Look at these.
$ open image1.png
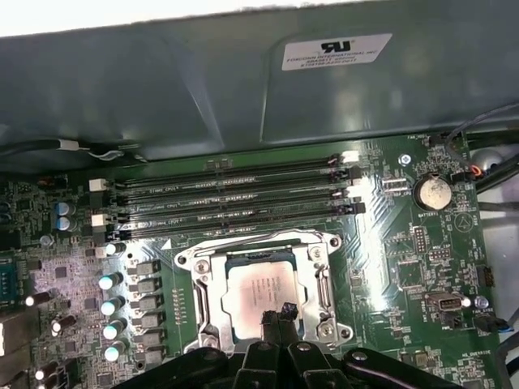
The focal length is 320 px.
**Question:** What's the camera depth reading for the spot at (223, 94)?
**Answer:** I'd estimate 12.0 centimetres.

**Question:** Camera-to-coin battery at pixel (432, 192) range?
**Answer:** The camera is 20.0 centimetres from the coin battery at pixel (432, 192).

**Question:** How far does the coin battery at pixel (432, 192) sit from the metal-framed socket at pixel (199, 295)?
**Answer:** Roughly 15.7 centimetres.

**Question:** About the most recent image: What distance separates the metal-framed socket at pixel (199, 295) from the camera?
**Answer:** Depth: 19.4 centimetres.

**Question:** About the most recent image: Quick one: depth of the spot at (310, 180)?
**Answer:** Roughly 20.2 centimetres from the viewpoint.

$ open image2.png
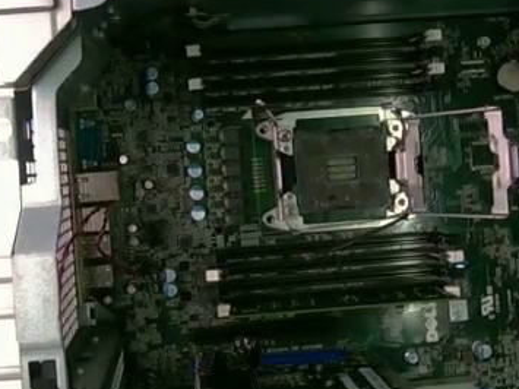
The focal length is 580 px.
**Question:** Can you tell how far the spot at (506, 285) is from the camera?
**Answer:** Somewhere near 39.2 centimetres.

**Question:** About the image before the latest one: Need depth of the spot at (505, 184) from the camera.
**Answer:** The spot at (505, 184) sits about 22.3 centimetres away.

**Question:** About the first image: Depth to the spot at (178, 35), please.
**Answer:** I'd estimate 8.0 centimetres.

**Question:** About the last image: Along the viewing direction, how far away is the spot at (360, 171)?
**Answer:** Roughly 37.2 centimetres from the viewpoint.

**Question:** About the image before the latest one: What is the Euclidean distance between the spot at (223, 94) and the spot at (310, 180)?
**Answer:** I get 9.7 centimetres.

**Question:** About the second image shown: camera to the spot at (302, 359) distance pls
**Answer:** I'd say 36.5 centimetres.

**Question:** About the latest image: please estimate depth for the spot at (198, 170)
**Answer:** Approximately 35.3 centimetres.

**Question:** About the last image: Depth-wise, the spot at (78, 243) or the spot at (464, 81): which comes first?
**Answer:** The spot at (78, 243), I think.

